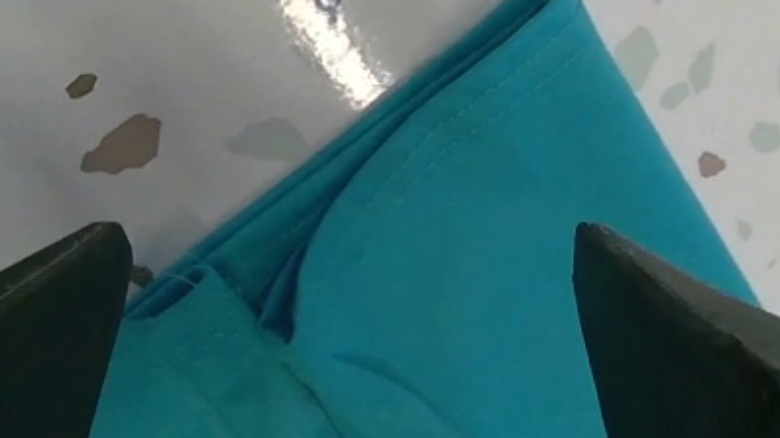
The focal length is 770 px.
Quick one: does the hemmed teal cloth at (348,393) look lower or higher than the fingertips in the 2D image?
lower
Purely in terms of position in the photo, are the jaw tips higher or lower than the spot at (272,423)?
higher
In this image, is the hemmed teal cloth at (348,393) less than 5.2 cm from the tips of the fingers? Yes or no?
no
